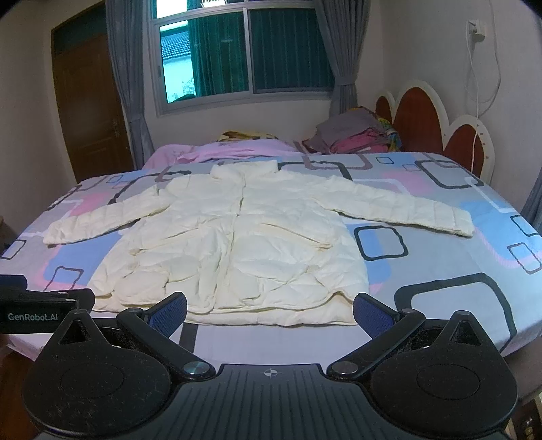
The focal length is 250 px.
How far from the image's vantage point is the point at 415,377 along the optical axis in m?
0.047

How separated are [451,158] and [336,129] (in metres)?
0.887

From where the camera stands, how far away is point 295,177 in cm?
73.7

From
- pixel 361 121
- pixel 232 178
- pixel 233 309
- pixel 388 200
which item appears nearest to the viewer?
pixel 233 309

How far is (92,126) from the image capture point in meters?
1.867

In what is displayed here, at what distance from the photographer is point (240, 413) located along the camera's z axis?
4.2 centimetres

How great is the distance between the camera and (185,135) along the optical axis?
6.794 feet

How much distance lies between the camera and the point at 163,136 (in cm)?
205.8

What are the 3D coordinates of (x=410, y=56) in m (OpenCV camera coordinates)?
(1.034, -1.330, 1.333)

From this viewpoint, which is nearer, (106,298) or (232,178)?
(106,298)

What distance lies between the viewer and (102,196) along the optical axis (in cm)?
79.2

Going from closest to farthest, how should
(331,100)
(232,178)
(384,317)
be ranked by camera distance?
(384,317)
(232,178)
(331,100)

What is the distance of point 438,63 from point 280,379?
1838 mm

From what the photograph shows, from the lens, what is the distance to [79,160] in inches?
80.29

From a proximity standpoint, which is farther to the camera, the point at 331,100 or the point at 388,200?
the point at 331,100

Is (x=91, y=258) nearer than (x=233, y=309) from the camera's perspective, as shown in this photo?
No

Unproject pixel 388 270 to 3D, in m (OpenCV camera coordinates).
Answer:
(0.215, 0.068, 0.431)

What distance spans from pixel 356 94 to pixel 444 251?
198.7cm

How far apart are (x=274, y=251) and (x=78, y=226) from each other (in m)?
0.606

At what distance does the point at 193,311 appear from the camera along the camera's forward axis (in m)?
0.356

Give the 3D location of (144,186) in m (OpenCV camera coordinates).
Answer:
(-0.461, -0.171, 0.825)

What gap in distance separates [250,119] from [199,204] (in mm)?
1678

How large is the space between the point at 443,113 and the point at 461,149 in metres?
0.274
